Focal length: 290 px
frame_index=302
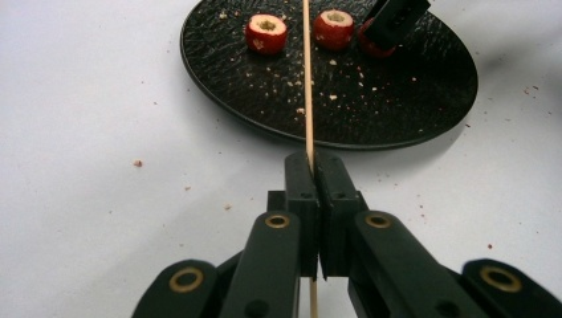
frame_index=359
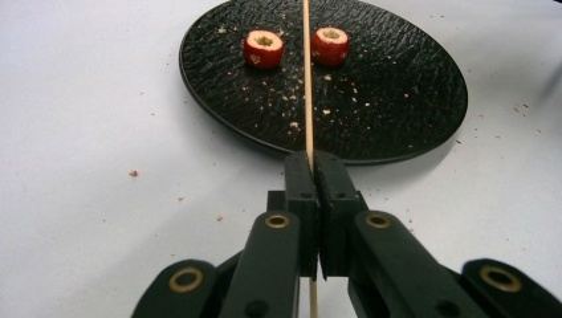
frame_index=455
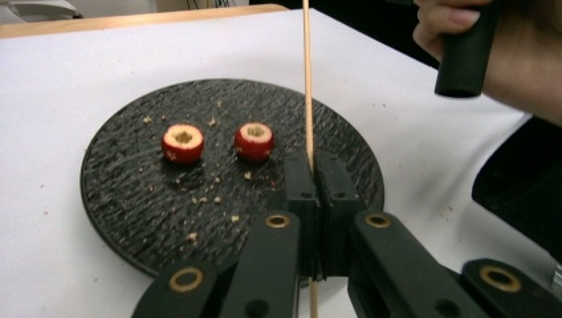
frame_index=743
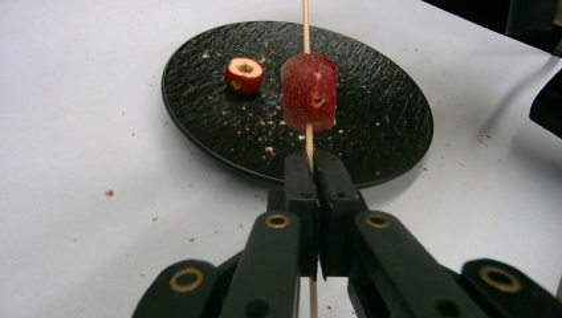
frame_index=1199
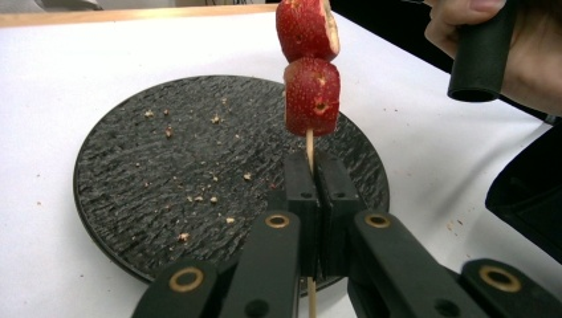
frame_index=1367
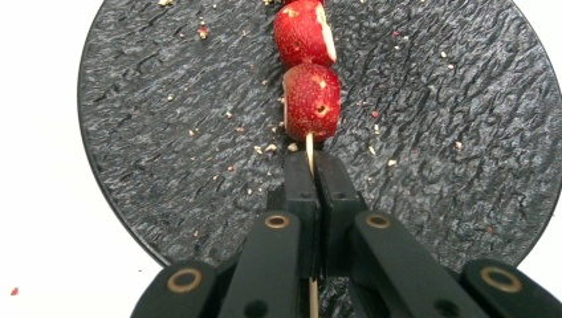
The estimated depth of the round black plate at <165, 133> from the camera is 0.115 m.
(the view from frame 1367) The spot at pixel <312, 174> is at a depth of 0.093 m.
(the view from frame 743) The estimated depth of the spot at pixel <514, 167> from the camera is 0.232 m.
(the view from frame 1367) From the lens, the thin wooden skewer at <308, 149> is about 0.101 m away.
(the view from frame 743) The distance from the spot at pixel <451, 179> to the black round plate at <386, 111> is 0.071 m.
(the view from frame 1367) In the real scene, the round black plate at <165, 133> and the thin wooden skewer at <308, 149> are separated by 0.058 m, point to point.
